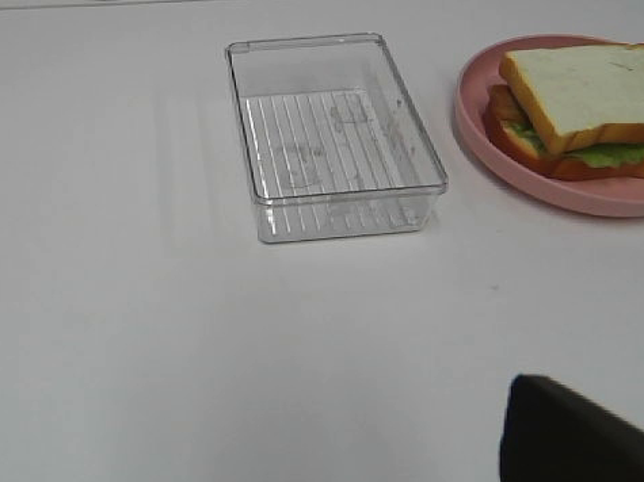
Is 73 centimeters more than the distance from the fingertips to the plate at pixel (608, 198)?
A: No B: Yes
B
